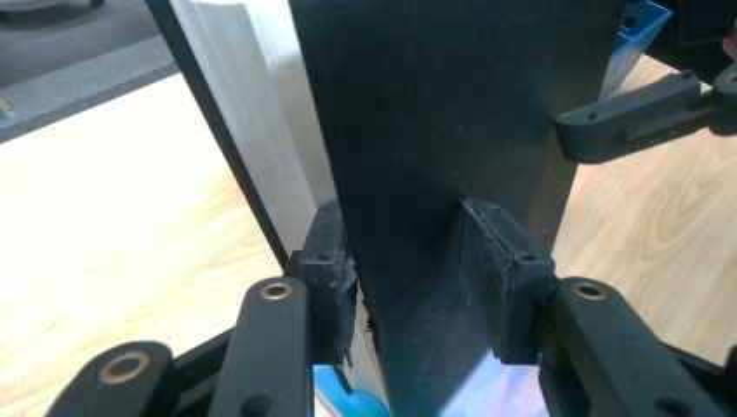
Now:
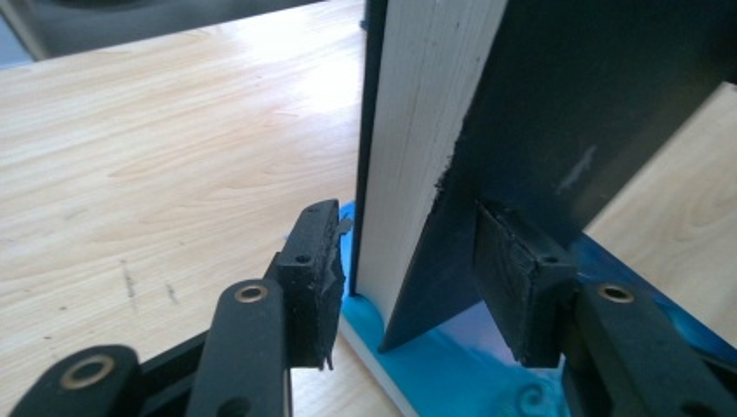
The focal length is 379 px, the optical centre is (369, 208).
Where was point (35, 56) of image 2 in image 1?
out of view
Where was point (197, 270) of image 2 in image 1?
hidden
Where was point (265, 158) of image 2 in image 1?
[241, 229]
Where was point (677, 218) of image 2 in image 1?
[643, 235]
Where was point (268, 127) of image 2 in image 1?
[240, 192]
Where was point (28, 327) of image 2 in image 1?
out of view
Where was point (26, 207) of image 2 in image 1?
[7, 321]
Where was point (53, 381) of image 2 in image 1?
on the gripper
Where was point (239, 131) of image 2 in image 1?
[210, 201]
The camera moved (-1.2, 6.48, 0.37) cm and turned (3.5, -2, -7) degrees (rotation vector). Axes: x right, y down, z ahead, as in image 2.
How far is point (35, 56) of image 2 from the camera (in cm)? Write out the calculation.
Same point in image 1: out of view, so can't triangulate
Estimated depth ≈ 116.5 cm
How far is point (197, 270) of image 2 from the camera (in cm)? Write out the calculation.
Same point in image 1: hidden, so can't triangulate
Estimated depth ≈ 24.7 cm
